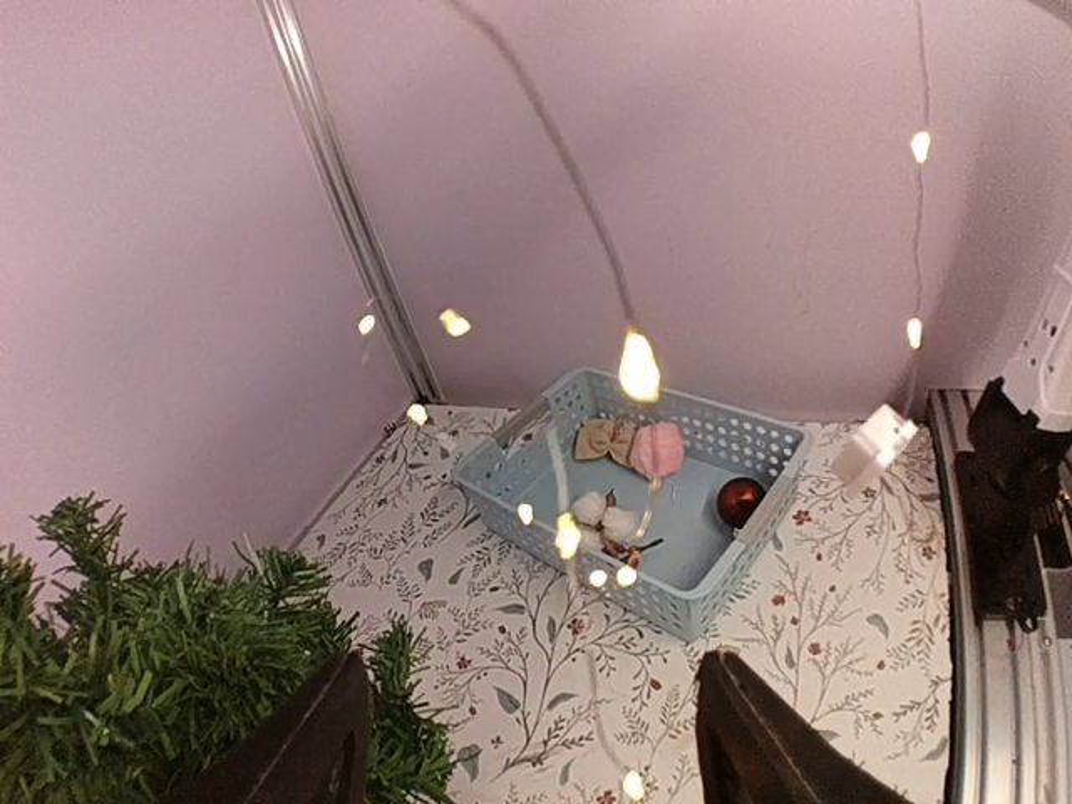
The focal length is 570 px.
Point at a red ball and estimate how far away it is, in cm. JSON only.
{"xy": [742, 494], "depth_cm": 48.6}
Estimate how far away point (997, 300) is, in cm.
47.9
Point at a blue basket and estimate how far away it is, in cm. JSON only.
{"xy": [690, 598], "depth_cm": 37.2}
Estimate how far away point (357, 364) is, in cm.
79.8
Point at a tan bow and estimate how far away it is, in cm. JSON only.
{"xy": [605, 436], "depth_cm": 64.3}
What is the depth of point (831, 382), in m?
0.631
